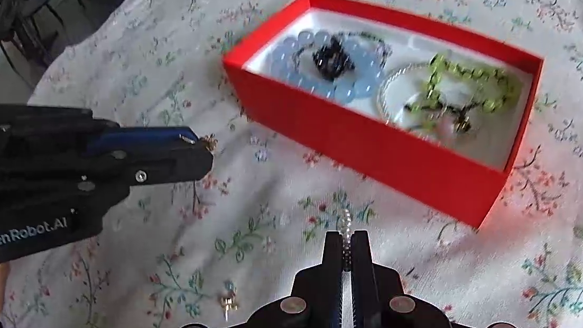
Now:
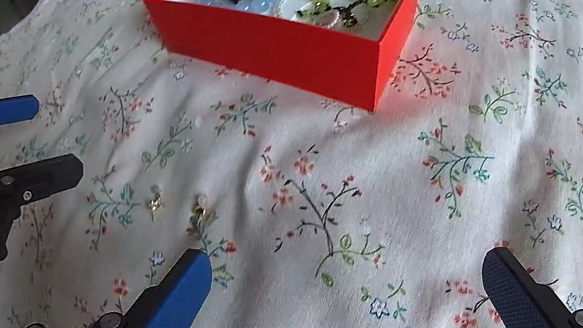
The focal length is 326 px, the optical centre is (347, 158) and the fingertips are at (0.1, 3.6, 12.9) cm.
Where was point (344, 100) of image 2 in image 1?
[448, 212]
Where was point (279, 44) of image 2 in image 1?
[386, 150]
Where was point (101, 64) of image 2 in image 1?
[171, 120]
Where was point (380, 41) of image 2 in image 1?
[505, 171]
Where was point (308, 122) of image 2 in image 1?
[409, 239]
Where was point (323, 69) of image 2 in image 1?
[434, 184]
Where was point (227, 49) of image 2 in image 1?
[320, 137]
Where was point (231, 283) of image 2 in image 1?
out of view
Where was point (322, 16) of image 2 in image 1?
[435, 119]
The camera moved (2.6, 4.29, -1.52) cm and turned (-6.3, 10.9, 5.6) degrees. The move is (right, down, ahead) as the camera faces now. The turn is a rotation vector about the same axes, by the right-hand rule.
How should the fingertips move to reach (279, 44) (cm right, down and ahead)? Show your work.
Same point in image 1: (386, 150)
Lens distortion: too large to triangulate
Estimated depth ≈ 17.4 cm
Right of the camera ≈ -3.9 cm
Down from the camera ≈ -6.5 cm
Offset = (right, down, depth) − fingertips = (-3.9, -6.5, 17.4) − (0.1, 3.6, 12.9) = (-4.0, -10.1, 4.5) cm
Is that point where the fingertips would close? no
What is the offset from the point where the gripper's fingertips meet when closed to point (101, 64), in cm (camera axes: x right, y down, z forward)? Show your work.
Same point in image 1: (171, 120)
Lens distortion: too large to triangulate
Estimated depth ≈ 21.5 cm
Right of the camera ≈ -21.3 cm
Down from the camera ≈ -8.1 cm
Offset = (right, down, depth) − fingertips = (-21.3, -8.1, 21.5) − (0.1, 3.6, 12.9) = (-21.4, -11.7, 8.6) cm
Is that point where the fingertips would close? no
